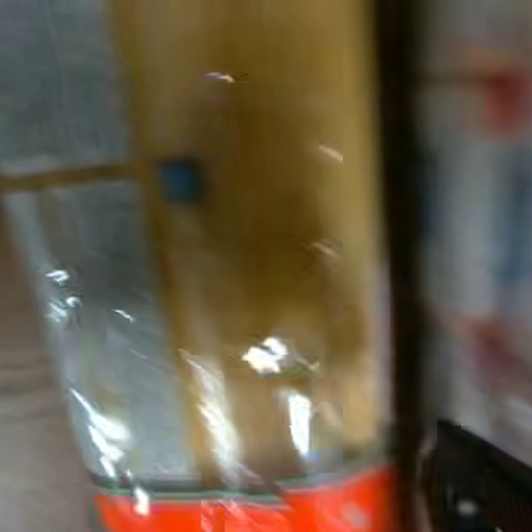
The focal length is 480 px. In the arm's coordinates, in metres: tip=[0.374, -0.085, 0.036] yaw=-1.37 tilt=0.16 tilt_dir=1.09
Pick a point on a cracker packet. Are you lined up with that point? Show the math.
Cracker packet: pixel (231, 281)
Where the gripper would land: (205, 392)
Gap right in the picture ~ 0.005 m
Gap up in the picture ~ 0.028 m
Picture right, in the arm's axes = (cos(yaw), sin(yaw)) = (cos(-1.37), sin(-1.37)) = (0.199, -0.980)
Picture up, in the arm's axes = (-sin(yaw), cos(yaw)) = (0.980, 0.199)
Move = gap right * picture right + gap up * picture up = 0.005 * (0.199, -0.980) + 0.028 * (0.980, 0.199) = (0.028, 0.001) m
New position = tip + move = (0.374, -0.085) + (0.028, 0.001) = (0.402, -0.084) m
Distance to move = sqrt(0.028**2 + 0.001**2) = 0.028 m
Lined up (within 0.02 m)? 0.028 >= 0.02, so no
